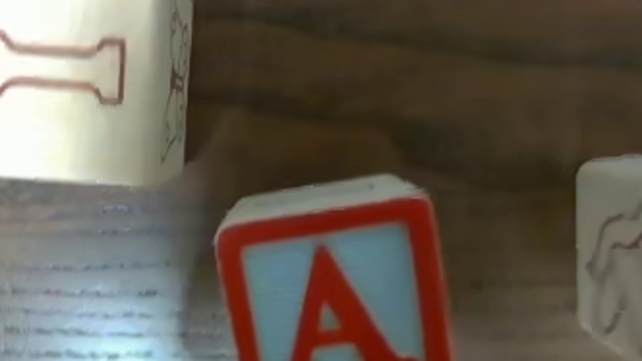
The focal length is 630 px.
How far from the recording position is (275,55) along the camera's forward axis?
11.2 cm

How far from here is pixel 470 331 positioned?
0.12 meters

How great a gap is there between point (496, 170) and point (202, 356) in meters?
0.06

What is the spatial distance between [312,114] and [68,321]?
61 millimetres

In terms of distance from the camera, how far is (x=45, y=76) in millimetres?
81

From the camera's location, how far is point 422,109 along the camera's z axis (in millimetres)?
114

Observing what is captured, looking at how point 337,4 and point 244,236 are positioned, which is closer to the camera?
point 244,236

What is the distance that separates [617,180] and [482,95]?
2.5cm

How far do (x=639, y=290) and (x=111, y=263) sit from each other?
0.09 meters

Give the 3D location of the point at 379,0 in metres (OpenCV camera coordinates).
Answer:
(0.009, -0.030, 0.112)

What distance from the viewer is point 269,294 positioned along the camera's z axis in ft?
0.28

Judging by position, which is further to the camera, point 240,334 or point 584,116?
point 584,116

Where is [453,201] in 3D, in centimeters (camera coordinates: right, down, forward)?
(2.3, 0.4, 11.6)

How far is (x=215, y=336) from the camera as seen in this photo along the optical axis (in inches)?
4.58

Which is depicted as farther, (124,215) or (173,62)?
(124,215)

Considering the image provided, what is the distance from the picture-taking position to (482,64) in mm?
114

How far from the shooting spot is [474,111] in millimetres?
115

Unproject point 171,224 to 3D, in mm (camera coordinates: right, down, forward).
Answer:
(-28, 8, 114)

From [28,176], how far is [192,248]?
0.04 meters

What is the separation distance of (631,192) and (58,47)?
3.30 inches

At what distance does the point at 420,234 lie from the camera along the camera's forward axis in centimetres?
8.6
